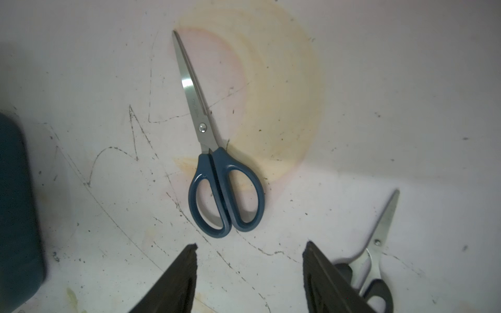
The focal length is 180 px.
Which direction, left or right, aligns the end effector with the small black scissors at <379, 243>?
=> right
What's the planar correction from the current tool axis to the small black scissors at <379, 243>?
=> right: 3.9 inches, then down: 1.1 inches
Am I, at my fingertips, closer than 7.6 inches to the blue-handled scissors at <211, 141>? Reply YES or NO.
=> YES
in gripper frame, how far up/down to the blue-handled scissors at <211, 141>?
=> up: 1.2 inches
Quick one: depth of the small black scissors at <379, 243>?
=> 5.3 inches
